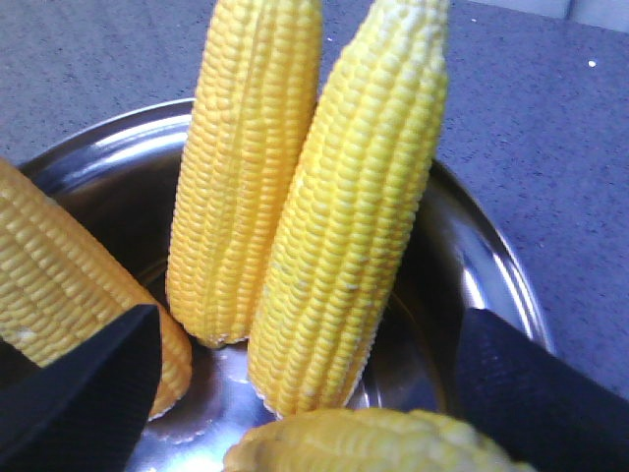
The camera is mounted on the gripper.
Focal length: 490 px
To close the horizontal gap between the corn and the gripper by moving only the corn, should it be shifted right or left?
right
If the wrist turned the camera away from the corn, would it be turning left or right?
right
